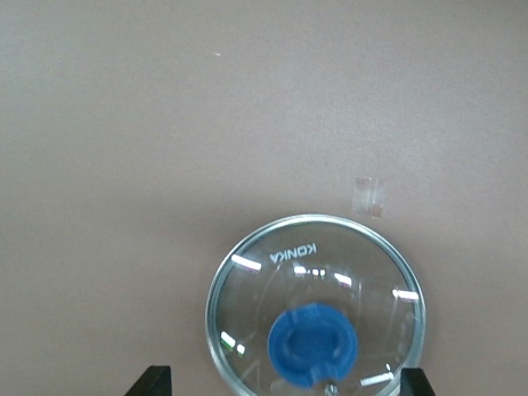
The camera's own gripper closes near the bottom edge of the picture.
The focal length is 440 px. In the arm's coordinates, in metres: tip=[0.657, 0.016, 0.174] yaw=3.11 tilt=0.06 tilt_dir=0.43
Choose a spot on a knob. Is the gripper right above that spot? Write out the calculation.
Knob: pixel (309, 347)
Where the gripper would land: (313, 266)
Gap right in the image ≈ -0.002 m
Gap up in the image ≈ -0.045 m
Image right, in the arm's axes = (cos(yaw), sin(yaw)) = (cos(3.11), sin(3.11)) = (-1.000, 0.032)
Image up, in the arm's axes = (-sin(yaw), cos(yaw)) = (-0.032, -1.000)
Move = gap right × image right + gap up × image up = -0.002 × (-1.000, 0.032) + (-0.045) × (-0.032, -1.000) = (0.003, 0.045) m
Goal = tip + move = (0.657, 0.016) + (0.003, 0.045) = (0.660, 0.061) m
Length of the move = √(0.003² + 0.045²) = 0.045 m
Lined up (within 0.02 m)? 0.045 ≥ 0.02, so no
